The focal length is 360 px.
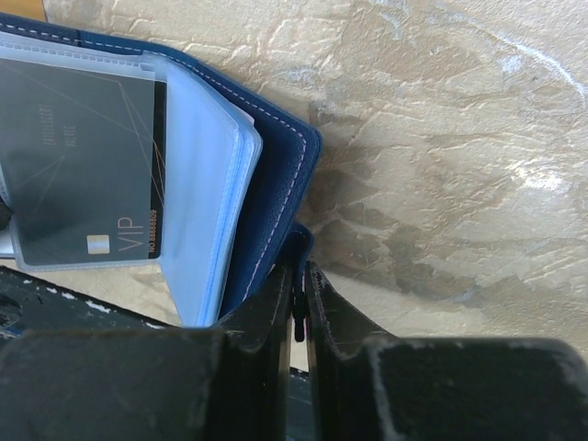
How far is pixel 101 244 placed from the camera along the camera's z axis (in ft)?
0.500

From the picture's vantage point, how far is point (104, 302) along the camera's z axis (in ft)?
0.734

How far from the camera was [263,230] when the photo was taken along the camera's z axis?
0.359 ft

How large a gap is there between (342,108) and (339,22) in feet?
0.083

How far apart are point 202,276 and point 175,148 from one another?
0.153ft

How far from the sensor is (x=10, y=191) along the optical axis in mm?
127

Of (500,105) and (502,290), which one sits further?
(502,290)

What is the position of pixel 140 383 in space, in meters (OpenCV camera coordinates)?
(-0.014, 0.014, 0.031)

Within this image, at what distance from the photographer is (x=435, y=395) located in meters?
0.031

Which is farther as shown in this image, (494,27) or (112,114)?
(112,114)

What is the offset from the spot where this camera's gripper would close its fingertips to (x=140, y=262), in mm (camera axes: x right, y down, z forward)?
(-73, -1, 16)

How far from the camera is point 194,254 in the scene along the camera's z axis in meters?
0.130

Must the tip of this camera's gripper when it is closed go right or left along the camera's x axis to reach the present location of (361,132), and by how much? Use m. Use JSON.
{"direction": "right", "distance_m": 0.022}

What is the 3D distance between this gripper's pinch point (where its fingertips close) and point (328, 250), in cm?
1.5

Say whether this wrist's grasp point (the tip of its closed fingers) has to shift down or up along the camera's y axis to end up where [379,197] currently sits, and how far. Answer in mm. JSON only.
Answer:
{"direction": "up", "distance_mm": 28}

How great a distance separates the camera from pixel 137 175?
0.454ft

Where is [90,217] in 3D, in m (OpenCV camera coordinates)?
(-0.084, -0.004, 0.143)

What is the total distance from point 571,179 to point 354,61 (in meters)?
0.075

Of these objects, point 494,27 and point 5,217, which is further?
point 5,217

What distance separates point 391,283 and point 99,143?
0.402ft

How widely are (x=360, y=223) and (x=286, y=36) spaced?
7.0 cm

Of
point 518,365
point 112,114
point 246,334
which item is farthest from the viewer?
point 112,114

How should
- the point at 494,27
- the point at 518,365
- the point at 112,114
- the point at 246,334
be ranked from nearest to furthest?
the point at 518,365
the point at 246,334
the point at 494,27
the point at 112,114

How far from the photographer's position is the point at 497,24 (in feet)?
0.314

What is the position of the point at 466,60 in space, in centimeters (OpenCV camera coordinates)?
(4.7, -4.7, 10.2)

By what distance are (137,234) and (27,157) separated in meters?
0.048

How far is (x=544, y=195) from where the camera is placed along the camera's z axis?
0.113 meters
